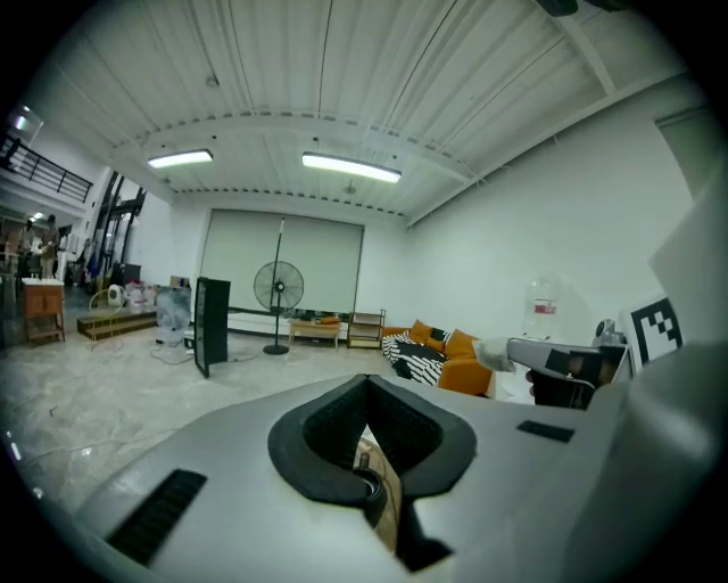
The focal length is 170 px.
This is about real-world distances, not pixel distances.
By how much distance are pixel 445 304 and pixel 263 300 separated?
107.35 inches

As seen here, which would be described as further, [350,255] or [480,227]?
[350,255]

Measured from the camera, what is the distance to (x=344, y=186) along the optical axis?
104.98 inches

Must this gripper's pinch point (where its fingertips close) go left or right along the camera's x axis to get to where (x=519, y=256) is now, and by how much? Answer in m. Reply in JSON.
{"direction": "right", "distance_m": 1.493}

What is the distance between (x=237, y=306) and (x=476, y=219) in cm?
439.7

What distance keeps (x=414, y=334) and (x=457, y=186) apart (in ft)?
7.737

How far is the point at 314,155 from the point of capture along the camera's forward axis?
59.91 inches

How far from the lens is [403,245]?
3693 millimetres

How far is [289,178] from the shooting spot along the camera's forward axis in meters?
2.441

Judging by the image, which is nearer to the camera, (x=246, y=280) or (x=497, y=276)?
(x=497, y=276)

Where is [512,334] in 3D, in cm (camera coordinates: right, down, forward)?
(141.3, 41.6, 133.1)

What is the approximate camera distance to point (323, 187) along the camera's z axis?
272.3 centimetres

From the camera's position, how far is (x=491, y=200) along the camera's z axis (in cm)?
164.7

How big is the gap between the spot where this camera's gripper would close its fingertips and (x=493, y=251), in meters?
2.164

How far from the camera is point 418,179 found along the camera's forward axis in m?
2.247

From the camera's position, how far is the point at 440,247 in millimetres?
2612

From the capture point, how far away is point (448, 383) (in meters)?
1.340

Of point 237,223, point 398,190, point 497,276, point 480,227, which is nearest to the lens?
point 497,276

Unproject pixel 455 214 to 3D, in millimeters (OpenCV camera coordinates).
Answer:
(1354, -1151, 2287)

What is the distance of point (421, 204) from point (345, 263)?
6.291ft

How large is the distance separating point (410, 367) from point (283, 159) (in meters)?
3.255

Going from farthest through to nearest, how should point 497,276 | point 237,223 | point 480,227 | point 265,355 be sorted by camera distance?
point 237,223, point 265,355, point 480,227, point 497,276

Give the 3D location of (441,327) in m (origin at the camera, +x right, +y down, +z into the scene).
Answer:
(1.126, 0.536, 2.380)

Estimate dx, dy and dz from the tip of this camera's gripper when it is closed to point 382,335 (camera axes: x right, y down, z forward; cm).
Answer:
(28.8, 70.7, 276.9)

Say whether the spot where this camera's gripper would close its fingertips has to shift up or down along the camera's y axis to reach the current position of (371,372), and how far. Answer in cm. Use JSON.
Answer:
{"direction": "down", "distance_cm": 105.9}

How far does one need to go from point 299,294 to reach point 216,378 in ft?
5.127

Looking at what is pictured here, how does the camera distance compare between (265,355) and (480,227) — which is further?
(265,355)
